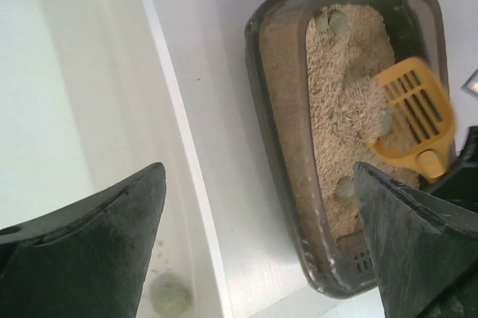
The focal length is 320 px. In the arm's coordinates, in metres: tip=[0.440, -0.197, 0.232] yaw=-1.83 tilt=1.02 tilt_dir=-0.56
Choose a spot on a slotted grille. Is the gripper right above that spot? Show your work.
Slotted grille: pixel (355, 261)
Where the gripper would land: (196, 164)
Gap right in the image ≈ 0.184 m
Gap up in the image ≈ -0.113 m
Image right, in the arm's axes = (cos(yaw), sin(yaw)) = (cos(-1.83), sin(-1.83)) = (-0.256, -0.967)
Image up, in the arm's axes = (-sin(yaw), cos(yaw)) = (0.967, -0.256)
Move = gap right × image right + gap up × image up = 0.184 × (-0.256, -0.967) + (-0.113) × (0.967, -0.256) = (-0.156, -0.149) m
New position = tip + move = (0.440, -0.197) + (-0.156, -0.149) = (0.284, -0.346) m
Distance to move = √((-0.156)² + (-0.149)²) = 0.216 m
Lined up (within 0.02 m)? 0.216 ≥ 0.02, so no
